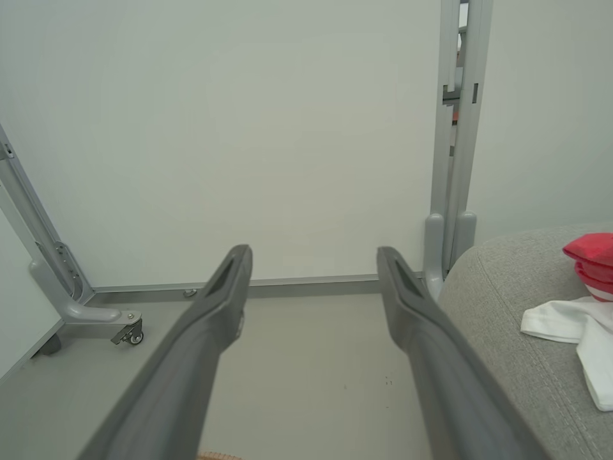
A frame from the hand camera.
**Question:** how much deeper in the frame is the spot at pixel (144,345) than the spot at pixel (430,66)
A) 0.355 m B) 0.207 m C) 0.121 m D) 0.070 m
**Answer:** B)

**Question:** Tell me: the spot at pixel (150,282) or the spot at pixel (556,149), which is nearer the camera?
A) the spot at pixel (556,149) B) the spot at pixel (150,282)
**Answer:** A)

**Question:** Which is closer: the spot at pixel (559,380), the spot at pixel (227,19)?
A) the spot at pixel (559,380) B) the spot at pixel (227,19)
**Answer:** A)

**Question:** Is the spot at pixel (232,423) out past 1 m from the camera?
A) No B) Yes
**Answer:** A)

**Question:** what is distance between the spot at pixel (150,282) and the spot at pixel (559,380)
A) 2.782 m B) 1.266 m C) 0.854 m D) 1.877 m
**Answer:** C)

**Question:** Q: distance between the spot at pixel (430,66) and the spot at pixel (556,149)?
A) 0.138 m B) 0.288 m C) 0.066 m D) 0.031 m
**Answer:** B)

